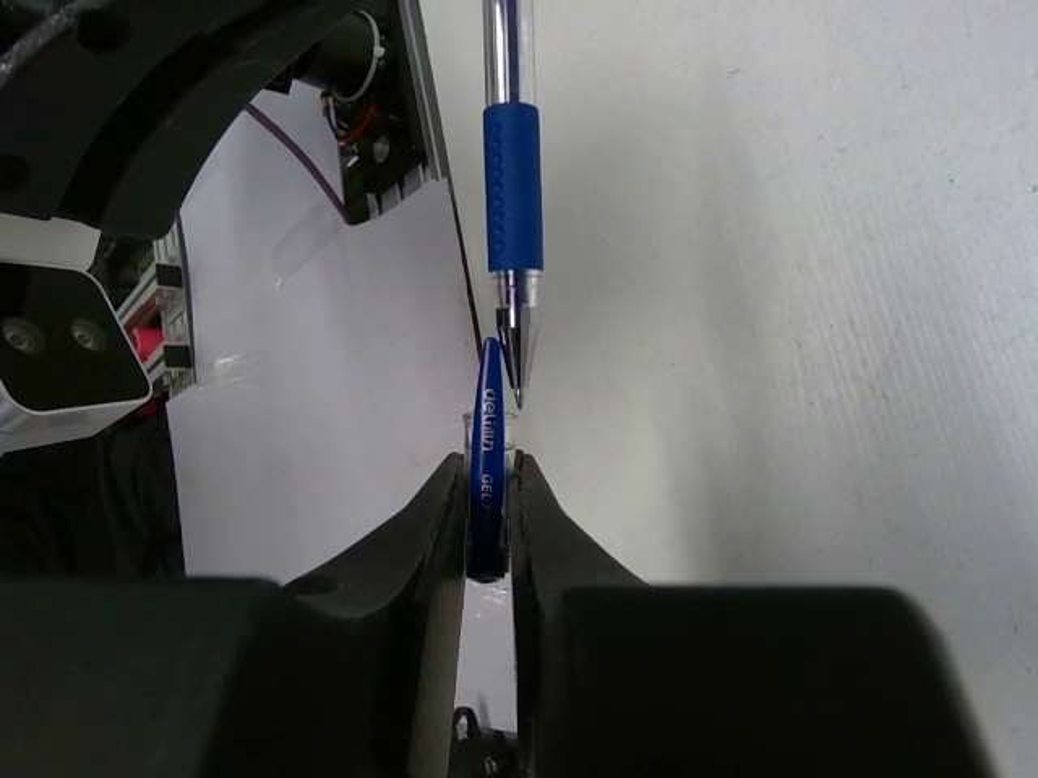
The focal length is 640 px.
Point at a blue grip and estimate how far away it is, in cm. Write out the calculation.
Position in the image: (510, 125)
Endpoints: (510, 102), (516, 269)
Size in pixels = √((516 - 510)² + (269 - 102)²) = 167 px
Actual size ≈ 2.9 cm
Depth = focal length · actual size / size in pixels = 640 · 2.9 / 167 = 11.1 cm
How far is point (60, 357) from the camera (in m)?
0.154
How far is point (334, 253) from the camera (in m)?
0.552
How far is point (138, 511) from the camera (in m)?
0.936
